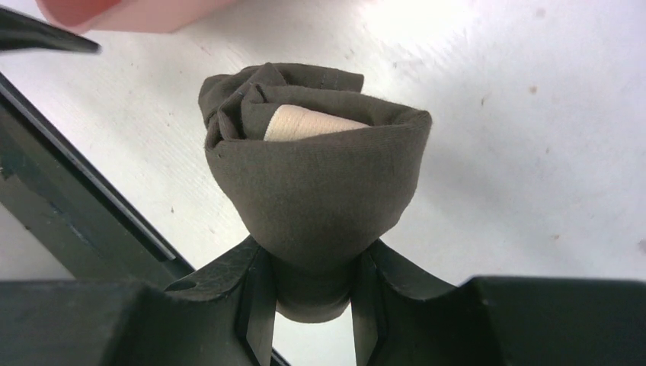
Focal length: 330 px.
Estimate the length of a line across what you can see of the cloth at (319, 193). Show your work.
Actual size ≈ 5.8 cm
Opposite edges: (207, 131), (385, 230)
Apparent size = √((385 − 207)² + (230 − 131)²) = 204 px
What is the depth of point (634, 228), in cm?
21.8
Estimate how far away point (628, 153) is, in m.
0.21
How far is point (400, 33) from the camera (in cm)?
23.0
